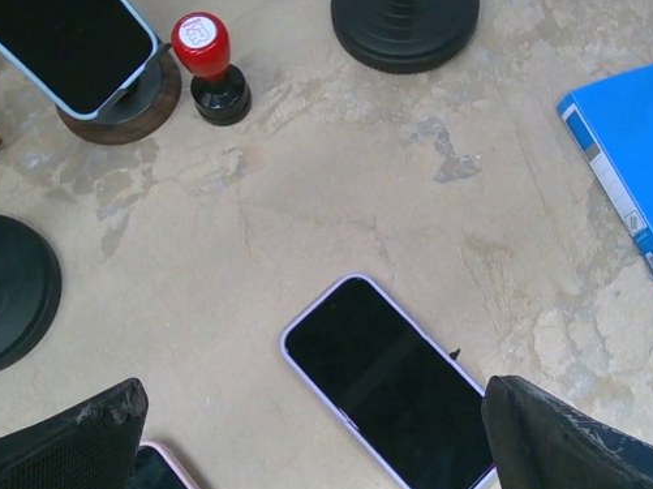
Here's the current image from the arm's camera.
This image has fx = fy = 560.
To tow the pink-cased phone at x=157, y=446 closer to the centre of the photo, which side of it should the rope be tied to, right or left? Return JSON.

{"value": "right"}

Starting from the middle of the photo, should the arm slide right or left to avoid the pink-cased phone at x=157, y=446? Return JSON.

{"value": "right"}

